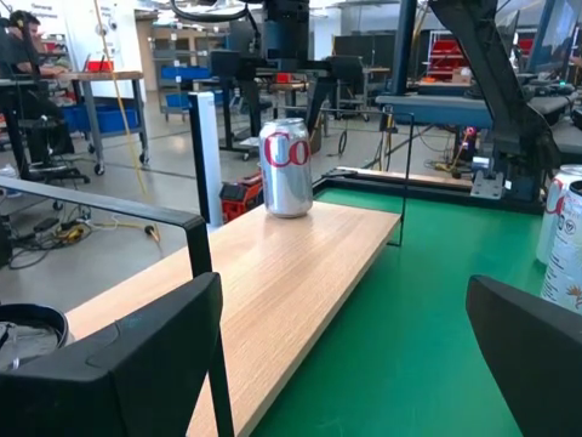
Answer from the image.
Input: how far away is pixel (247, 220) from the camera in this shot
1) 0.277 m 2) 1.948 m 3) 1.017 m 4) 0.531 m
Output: 4)
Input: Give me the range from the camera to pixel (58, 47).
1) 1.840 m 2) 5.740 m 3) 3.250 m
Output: 3)
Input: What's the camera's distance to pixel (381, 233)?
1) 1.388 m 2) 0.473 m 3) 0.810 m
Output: 2)
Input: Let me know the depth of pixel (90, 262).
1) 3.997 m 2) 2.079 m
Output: 2)
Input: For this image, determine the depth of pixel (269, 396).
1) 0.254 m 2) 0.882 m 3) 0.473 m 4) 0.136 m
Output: 1)
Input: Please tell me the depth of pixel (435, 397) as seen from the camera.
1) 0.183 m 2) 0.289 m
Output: 2)
